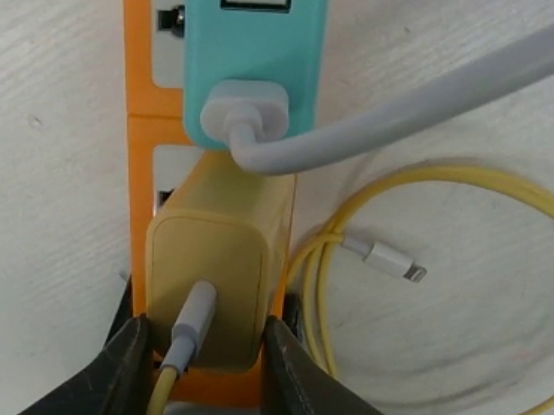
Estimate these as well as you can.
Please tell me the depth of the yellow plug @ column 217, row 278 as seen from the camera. ~0.128 metres
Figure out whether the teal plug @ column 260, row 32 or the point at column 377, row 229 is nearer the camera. The teal plug @ column 260, row 32
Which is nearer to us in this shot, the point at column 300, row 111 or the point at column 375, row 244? The point at column 300, row 111
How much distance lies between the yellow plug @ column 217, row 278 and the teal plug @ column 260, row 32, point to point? ~0.053 metres
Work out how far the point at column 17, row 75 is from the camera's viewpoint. ~0.187 metres
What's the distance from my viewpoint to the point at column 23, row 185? ~0.202 metres
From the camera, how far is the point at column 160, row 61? ~0.153 metres
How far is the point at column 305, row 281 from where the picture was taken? ~0.213 metres
